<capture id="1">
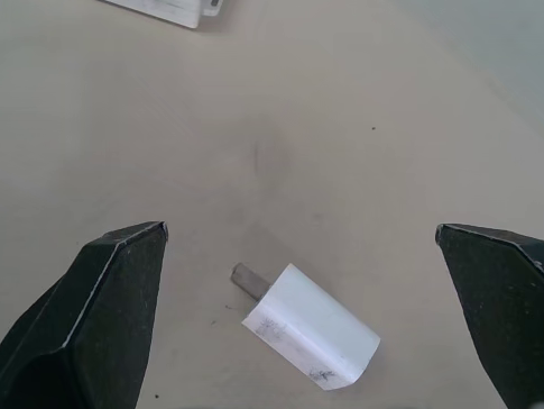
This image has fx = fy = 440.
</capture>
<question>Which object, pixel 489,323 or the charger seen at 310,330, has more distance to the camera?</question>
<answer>the charger seen at 310,330</answer>
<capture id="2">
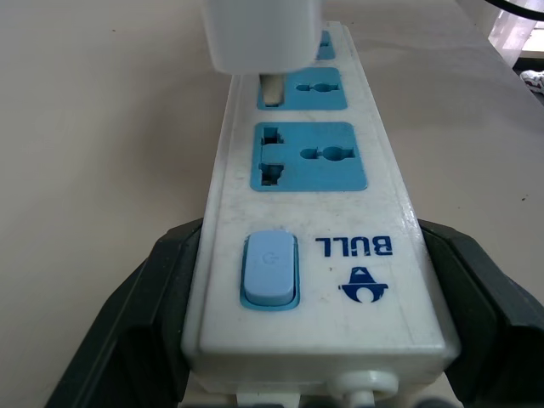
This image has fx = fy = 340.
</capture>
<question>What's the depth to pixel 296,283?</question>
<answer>7 cm</answer>
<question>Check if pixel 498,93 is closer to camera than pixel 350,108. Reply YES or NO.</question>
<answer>NO</answer>
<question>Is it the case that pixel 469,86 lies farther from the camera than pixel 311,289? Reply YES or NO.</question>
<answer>YES</answer>
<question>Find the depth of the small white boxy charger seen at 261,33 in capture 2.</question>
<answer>6 cm</answer>
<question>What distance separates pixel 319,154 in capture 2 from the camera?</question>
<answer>10 cm</answer>
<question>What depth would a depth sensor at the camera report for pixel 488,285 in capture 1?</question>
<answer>8 cm</answer>
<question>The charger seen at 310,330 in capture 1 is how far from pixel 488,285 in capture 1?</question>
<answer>9 cm</answer>
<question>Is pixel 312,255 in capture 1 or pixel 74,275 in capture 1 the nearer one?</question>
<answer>pixel 74,275 in capture 1</answer>
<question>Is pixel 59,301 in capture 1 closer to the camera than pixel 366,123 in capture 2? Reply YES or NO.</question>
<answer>YES</answer>
